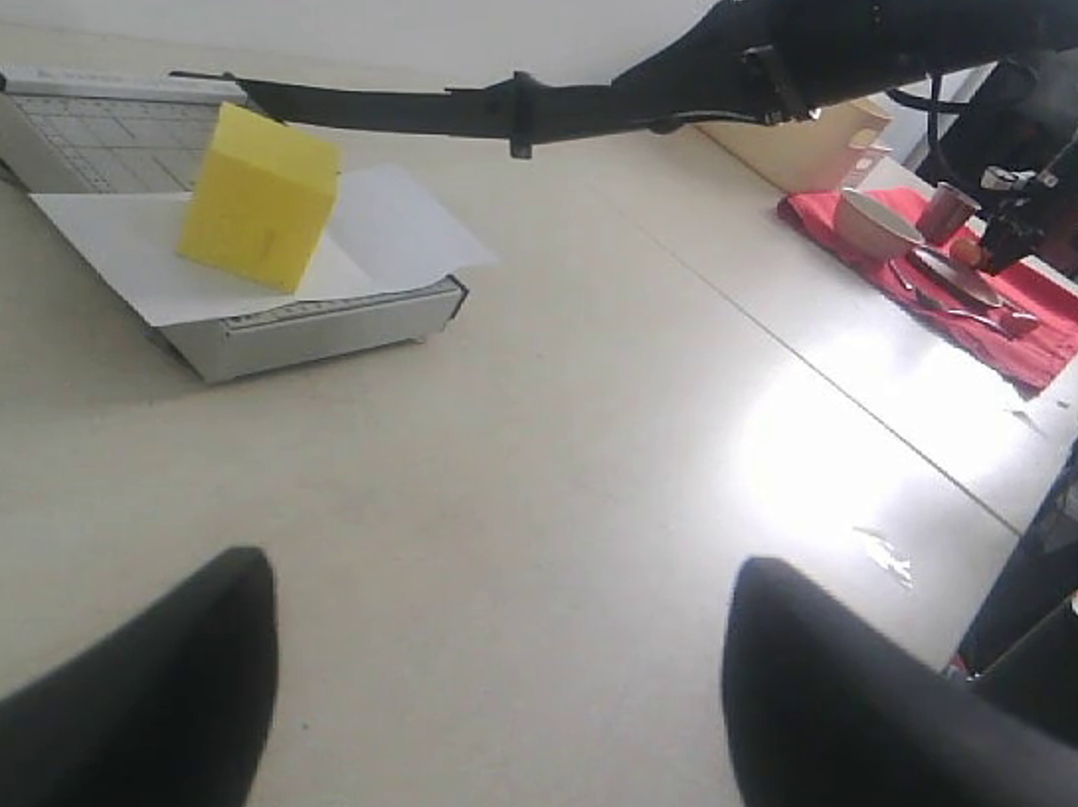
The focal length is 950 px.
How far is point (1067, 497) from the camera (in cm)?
90.1
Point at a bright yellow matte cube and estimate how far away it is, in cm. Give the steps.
Position in the image: (268, 186)
Opposite edges: (237, 273), (288, 128)
Apparent span = √((288 − 237)² + (273 − 128)²) = 154 px
Real span ≈ 8.0 cm
Distance from the camera = focal length × real span ÷ apparent span = 950 × 8.0 ÷ 154 = 49.4 cm
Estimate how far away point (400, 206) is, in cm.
59.7
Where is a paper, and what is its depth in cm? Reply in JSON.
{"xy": [390, 240], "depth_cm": 57.1}
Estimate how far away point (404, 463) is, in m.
0.487
